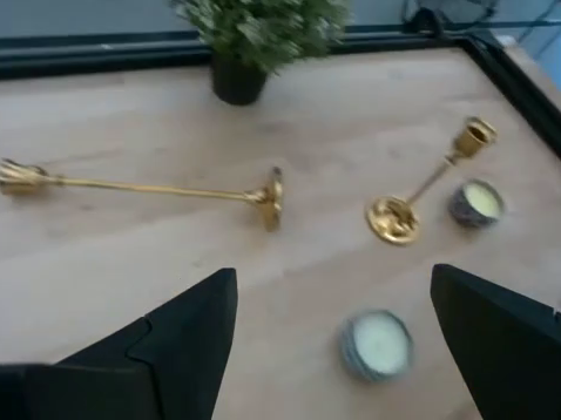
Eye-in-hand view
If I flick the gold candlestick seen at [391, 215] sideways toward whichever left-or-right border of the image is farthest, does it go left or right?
left

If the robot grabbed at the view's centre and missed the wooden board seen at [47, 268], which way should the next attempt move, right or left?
left

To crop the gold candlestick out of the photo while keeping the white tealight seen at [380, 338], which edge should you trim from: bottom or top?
top

